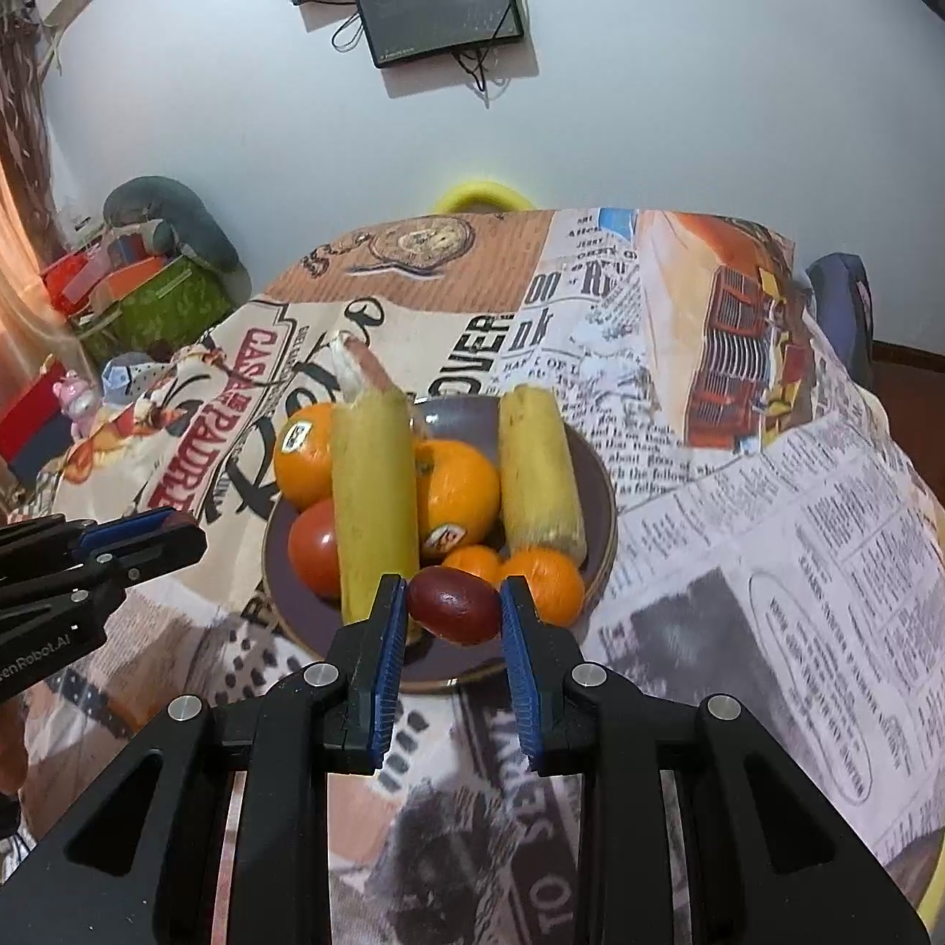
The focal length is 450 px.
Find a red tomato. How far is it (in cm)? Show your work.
Position in the image: (314, 536)
Endpoints: (307, 508), (316, 594)
Size in the image = √((316 − 307)² + (594 − 508)²) = 86 px
Real size ≈ 4.3 cm
Distance from the camera = focal length × real size / size in the image = 450 × 4.3 / 86 = 22.5 cm
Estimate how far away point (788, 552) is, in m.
0.18
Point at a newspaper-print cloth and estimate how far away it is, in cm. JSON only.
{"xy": [790, 569], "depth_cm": 17.9}
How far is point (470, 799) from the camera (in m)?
0.15
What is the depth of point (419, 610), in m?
0.11
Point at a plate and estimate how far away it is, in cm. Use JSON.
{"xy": [435, 664], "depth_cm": 18.5}
